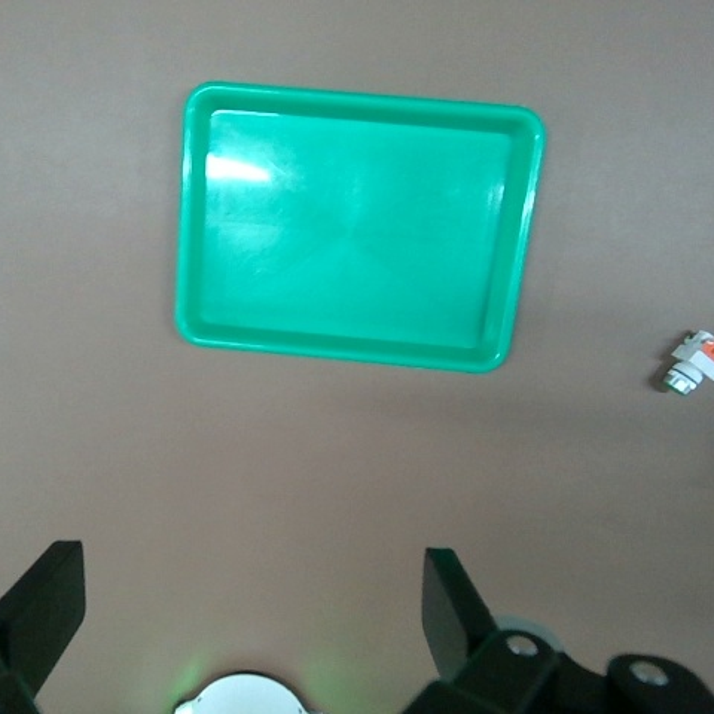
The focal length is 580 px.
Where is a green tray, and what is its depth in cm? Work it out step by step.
Pixel: (356, 223)
Opposite edges: (179, 211), (526, 242)
Span in pixels = √((526 − 179)² + (242 − 211)²) = 348 px
Actual span ≈ 33.7 cm
Distance = focal length × actual span / span in pixels = 580 × 33.7 / 348 = 56.2 cm
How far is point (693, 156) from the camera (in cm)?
55.0
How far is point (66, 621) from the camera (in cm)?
14.1
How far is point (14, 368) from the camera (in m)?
0.630
